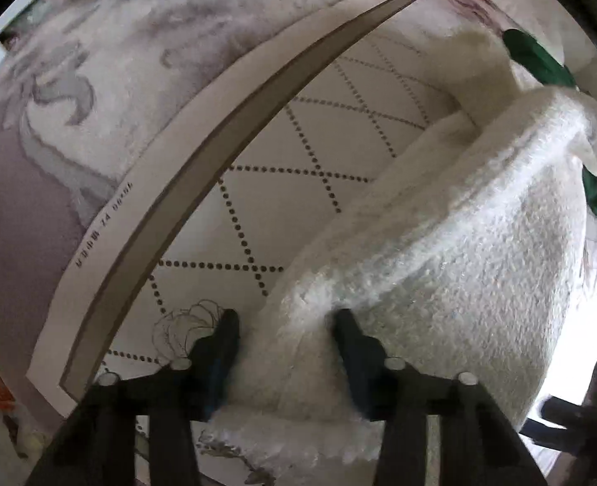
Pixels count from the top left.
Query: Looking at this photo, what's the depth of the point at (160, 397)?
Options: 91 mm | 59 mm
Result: 59 mm
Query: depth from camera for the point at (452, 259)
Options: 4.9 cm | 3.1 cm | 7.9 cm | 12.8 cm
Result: 12.8 cm
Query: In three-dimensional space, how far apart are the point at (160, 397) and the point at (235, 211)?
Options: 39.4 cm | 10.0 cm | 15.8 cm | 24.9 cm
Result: 10.0 cm
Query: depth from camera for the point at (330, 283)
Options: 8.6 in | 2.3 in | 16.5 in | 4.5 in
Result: 4.5 in
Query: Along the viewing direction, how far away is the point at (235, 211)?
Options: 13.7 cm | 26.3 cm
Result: 13.7 cm
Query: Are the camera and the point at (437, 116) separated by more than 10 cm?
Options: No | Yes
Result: Yes
